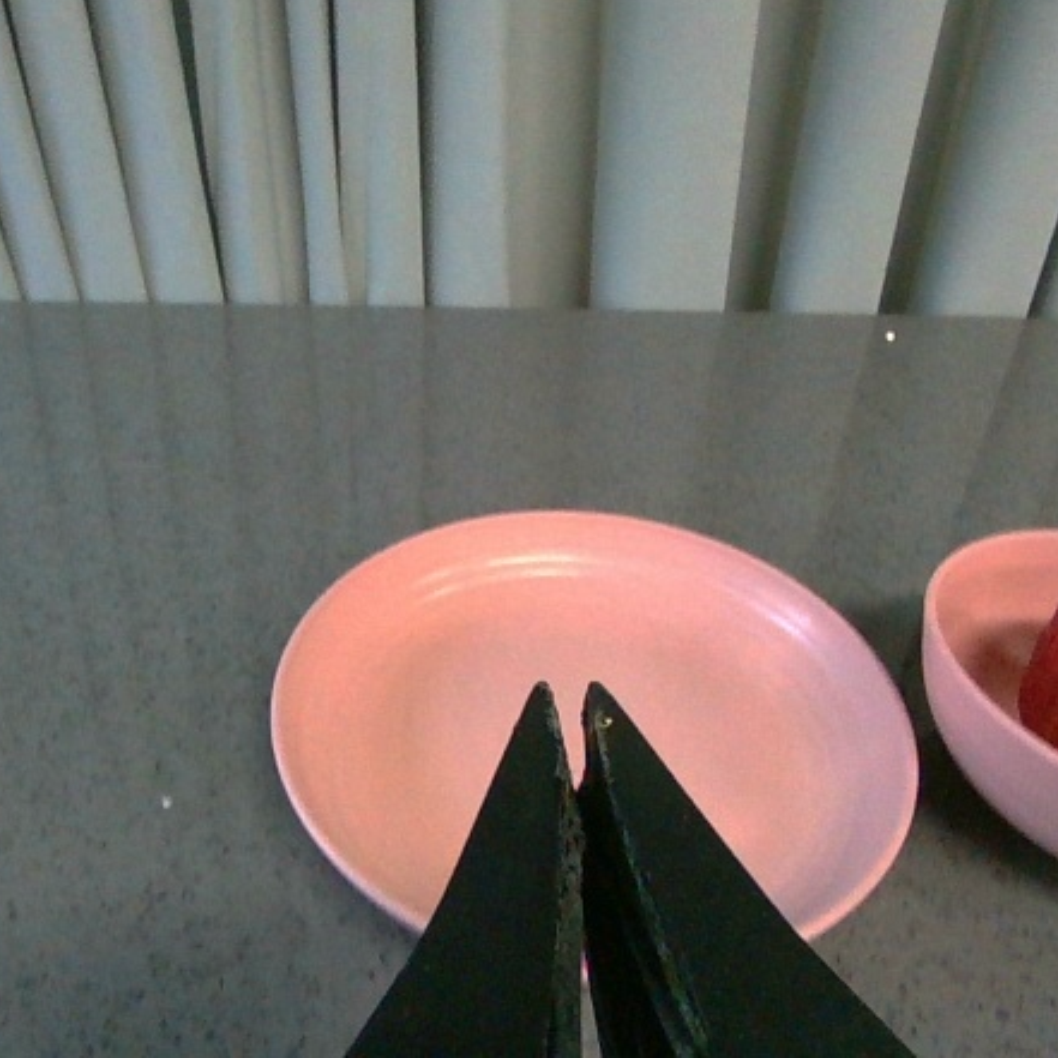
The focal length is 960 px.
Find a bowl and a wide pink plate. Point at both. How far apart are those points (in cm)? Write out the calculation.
Bowl: pixel (999, 588), depth ~ 33.0 cm
Wide pink plate: pixel (768, 708), depth ~ 32.3 cm
Gap in the image plane ~ 9.2 cm
Depth gap = 33.0 - 32.3 = 0.7 cm
Distance = sqrt(gap in the image plane**2 + depth gap**2) = sqrt(9.2**2 + 0.7**2) = 9.2 cm
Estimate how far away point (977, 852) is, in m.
0.284
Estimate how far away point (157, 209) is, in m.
0.633
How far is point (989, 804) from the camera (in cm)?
27.6
